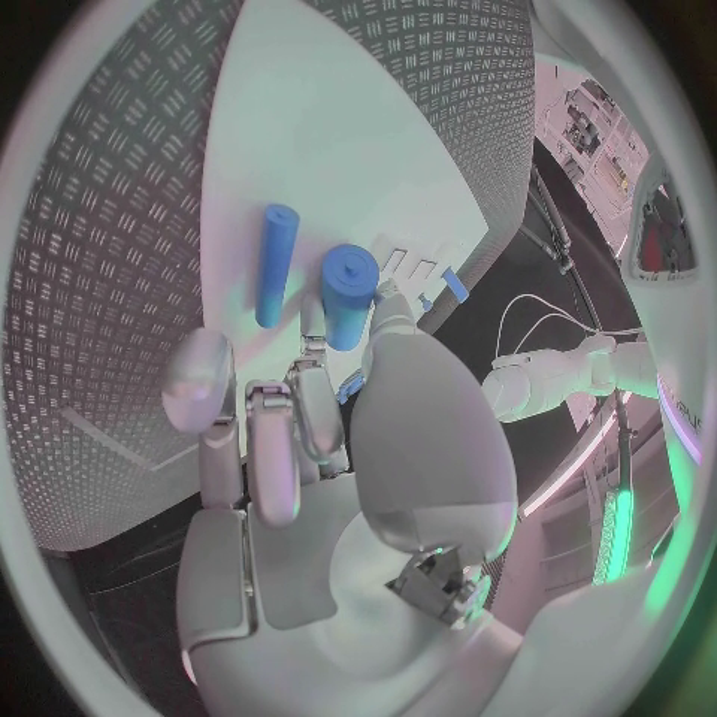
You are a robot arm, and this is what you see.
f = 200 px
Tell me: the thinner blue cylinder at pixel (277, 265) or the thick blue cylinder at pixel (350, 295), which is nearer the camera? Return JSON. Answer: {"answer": "thinner blue cylinder"}
